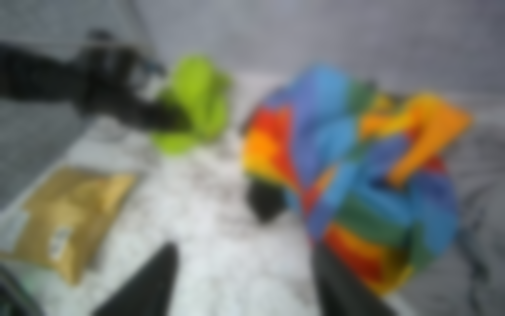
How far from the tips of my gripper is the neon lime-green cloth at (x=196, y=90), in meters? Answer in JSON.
{"estimate_m": 0.418}
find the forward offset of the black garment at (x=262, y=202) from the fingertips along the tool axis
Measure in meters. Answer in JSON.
{"estimate_m": 0.202}
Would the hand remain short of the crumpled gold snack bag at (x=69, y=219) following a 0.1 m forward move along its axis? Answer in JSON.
{"estimate": true}
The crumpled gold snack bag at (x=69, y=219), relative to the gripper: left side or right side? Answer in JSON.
{"estimate": "left"}
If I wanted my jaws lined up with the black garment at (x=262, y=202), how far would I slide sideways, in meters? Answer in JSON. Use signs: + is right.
{"right_m": 0.036}
